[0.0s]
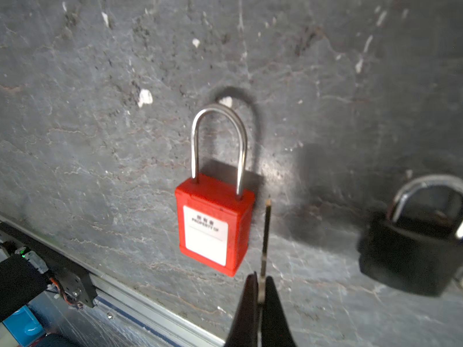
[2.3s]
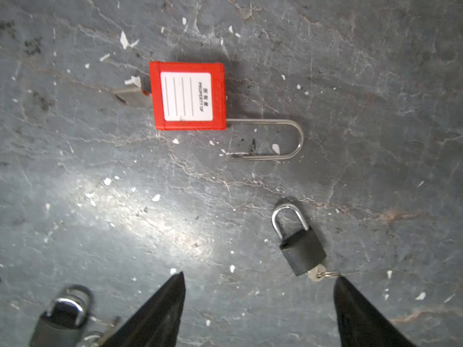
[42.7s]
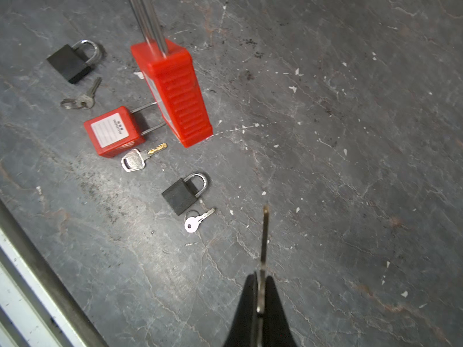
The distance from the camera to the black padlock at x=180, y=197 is 229mm.
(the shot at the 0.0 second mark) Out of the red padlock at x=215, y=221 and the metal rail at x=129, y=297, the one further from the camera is the metal rail.
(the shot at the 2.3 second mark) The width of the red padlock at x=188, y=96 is 46mm.
